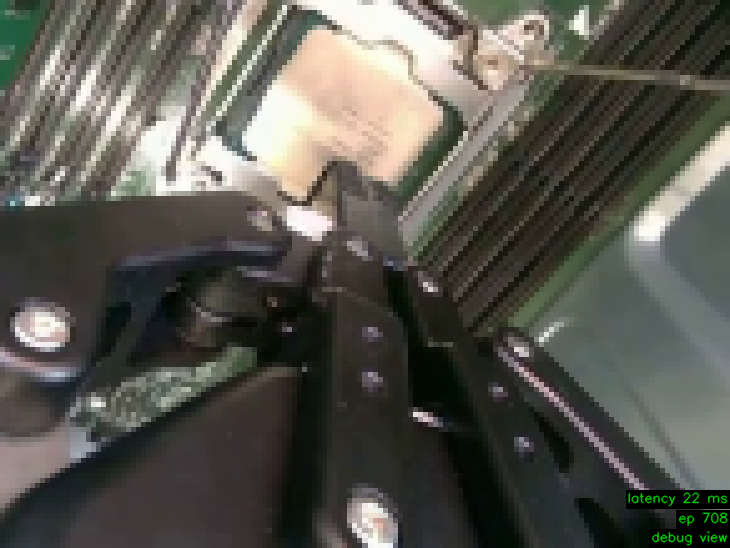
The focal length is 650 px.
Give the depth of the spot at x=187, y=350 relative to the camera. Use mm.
It's roughly 105 millimeters from the lens.
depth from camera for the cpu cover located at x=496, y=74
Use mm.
Estimated at 169 millimeters.
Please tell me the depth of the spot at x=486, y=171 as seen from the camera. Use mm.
Roughly 188 millimeters from the viewpoint.
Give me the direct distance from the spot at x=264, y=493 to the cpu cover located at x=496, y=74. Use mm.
They're about 132 millimeters apart.
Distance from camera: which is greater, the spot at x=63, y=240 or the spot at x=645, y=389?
The spot at x=645, y=389 is the farther one.
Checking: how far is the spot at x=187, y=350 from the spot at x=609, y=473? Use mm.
approx 69 millimeters
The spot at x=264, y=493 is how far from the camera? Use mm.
The depth is 68 millimeters.
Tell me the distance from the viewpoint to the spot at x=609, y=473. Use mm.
It's roughly 104 millimeters from the lens.
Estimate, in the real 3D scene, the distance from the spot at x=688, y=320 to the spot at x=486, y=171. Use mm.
My estimate is 64 millimeters.
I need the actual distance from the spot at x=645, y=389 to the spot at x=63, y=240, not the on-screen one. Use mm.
Somewhere around 146 millimeters.
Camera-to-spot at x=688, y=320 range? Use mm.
The depth is 172 millimeters.
